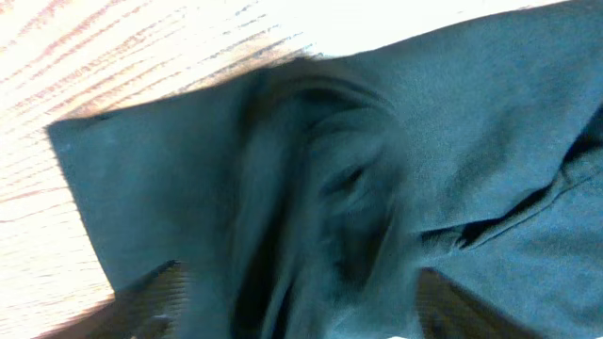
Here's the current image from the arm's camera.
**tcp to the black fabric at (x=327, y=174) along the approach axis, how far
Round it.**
8 centimeters along the approach axis.

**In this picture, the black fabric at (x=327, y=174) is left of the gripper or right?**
That's right.

